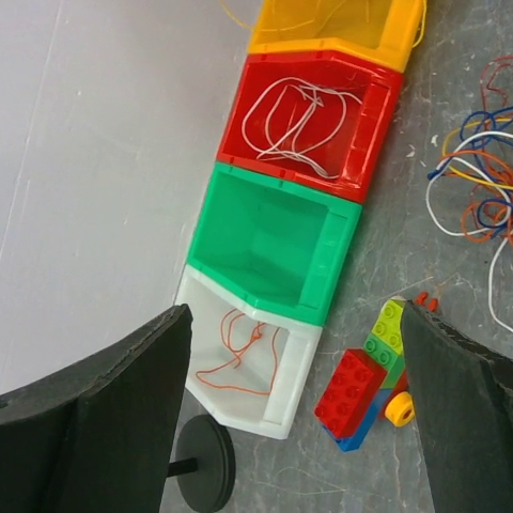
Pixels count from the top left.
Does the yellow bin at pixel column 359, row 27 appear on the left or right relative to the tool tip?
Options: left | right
right
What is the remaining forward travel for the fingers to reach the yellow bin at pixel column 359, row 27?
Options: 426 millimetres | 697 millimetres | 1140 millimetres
426 millimetres
